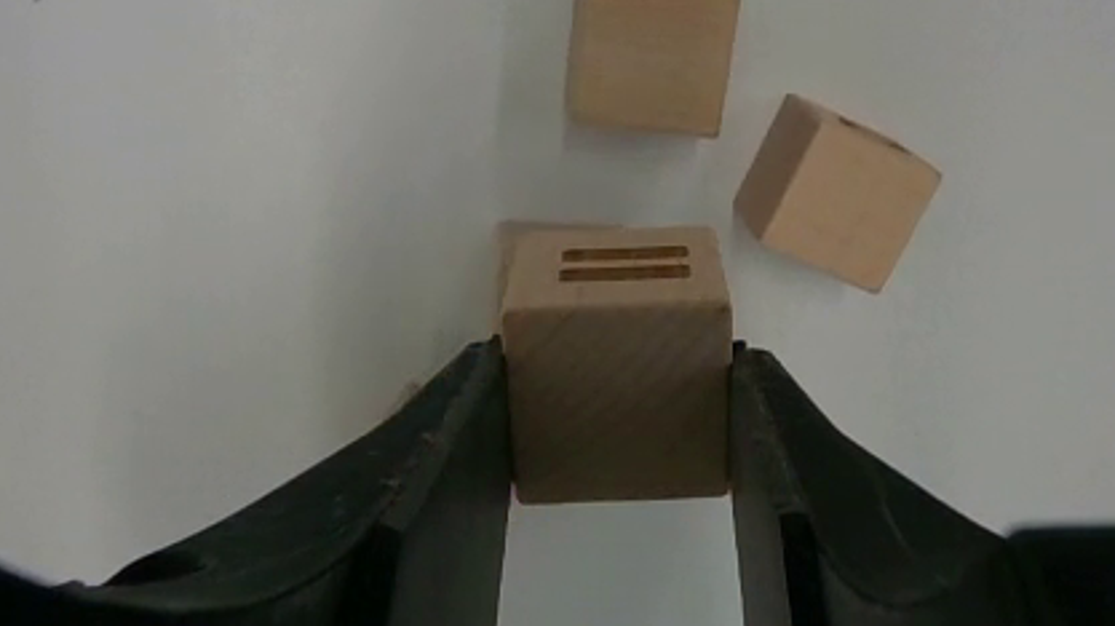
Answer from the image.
The wood block near (x=618, y=322) sits 13.3 cm from the camera.
Edge to edge, the wood block near (x=618, y=322) spans 2.8 cm.
